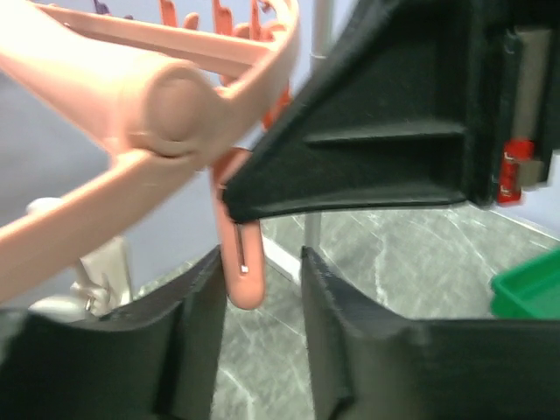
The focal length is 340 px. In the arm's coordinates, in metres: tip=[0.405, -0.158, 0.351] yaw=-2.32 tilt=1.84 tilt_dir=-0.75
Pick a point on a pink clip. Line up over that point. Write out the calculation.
Pink clip: pixel (241, 240)
Going straight down, the gripper lands at: (265, 252)
Gap right in the image ≈ -0.007 m
Gap up in the image ≈ -0.015 m (as if seen from straight overhead; perspective puts the point's pixel above the landing spot)
Image right, in the arm's axes = (cos(yaw), sin(yaw)) = (cos(-2.32), sin(-2.32)) = (-0.681, -0.732)
Image up, in the arm's axes = (-sin(yaw), cos(yaw)) = (0.732, -0.681)
Move = gap right × image right + gap up × image up = -0.007 × (-0.681, -0.732) + (-0.015) × (0.732, -0.681) = (-0.006, 0.015) m
Goal = tip + move = (0.405, -0.158) + (-0.006, 0.015) = (0.399, -0.143) m
Length of the move = √((-0.006)² + 0.015²) = 0.016 m
Lined up to begin with (within 0.02 m)? 0.016 < 0.02, so yes
